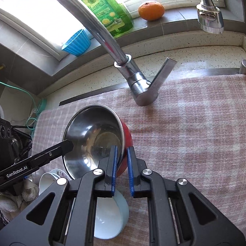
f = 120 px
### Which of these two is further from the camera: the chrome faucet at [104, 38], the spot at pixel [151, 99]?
I'd go with the spot at pixel [151, 99].

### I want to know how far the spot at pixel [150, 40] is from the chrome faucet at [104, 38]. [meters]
Roughly 0.180m.

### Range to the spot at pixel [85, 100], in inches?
That's 13.1in.

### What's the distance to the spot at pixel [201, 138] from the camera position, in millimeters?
153mm or so.

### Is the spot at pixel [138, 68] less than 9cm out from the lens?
No

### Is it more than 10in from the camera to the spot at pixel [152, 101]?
No

